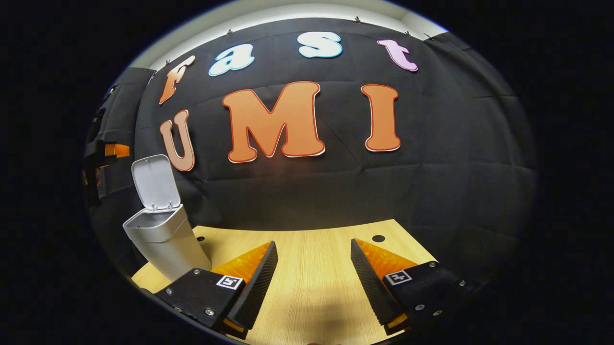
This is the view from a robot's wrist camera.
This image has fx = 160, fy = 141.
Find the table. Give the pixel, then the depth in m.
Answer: column 311, row 268, 0.417 m
